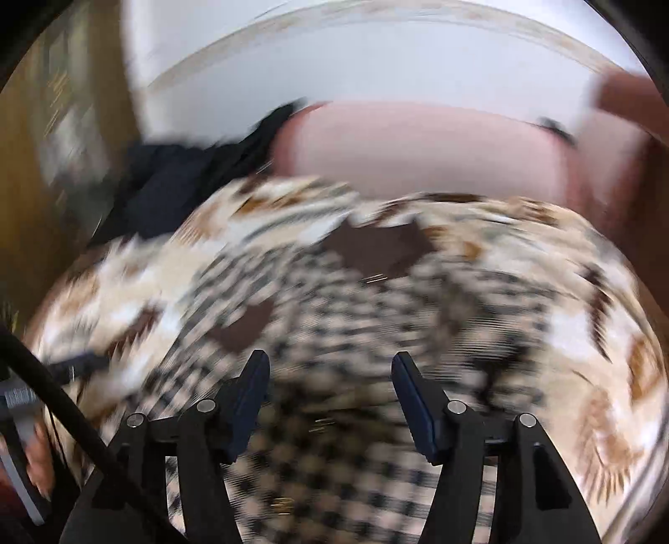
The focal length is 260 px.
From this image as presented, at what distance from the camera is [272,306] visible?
30.6 cm

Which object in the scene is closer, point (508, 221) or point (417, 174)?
point (508, 221)

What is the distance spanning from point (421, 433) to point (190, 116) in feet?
4.276

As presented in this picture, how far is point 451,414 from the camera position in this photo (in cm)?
6.9

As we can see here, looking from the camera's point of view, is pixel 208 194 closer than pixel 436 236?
No

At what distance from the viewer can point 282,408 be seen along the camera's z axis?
20.7 cm

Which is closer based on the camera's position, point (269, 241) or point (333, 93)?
point (269, 241)

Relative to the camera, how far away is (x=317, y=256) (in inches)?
13.93

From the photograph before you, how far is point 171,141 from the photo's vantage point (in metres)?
0.547

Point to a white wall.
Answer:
(376, 55)

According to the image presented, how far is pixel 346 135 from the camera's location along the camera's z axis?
0.524 m

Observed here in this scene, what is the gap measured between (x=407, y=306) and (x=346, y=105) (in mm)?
567

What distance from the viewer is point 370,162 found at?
1.725ft

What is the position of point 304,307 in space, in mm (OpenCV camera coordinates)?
(-30, 23, 300)

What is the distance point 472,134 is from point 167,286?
67.4 centimetres

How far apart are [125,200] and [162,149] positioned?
179 millimetres

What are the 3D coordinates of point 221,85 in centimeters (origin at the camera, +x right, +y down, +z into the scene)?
(-43.4, -80.5, 72.2)

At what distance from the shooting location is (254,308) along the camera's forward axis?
308mm
